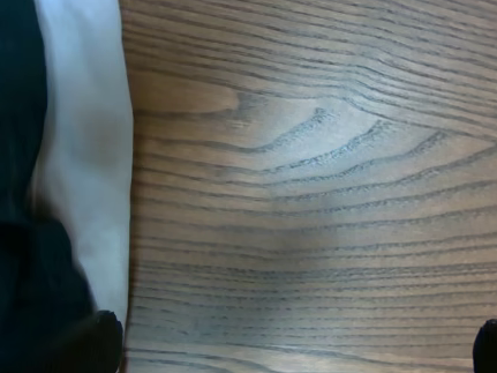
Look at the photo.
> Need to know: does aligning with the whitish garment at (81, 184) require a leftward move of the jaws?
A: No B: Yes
B
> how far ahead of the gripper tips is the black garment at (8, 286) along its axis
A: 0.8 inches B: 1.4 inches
B
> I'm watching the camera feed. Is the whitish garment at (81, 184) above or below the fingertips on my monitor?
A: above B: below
A
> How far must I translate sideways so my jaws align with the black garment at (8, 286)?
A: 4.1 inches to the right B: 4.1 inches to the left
B
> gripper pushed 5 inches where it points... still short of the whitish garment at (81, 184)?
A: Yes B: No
B
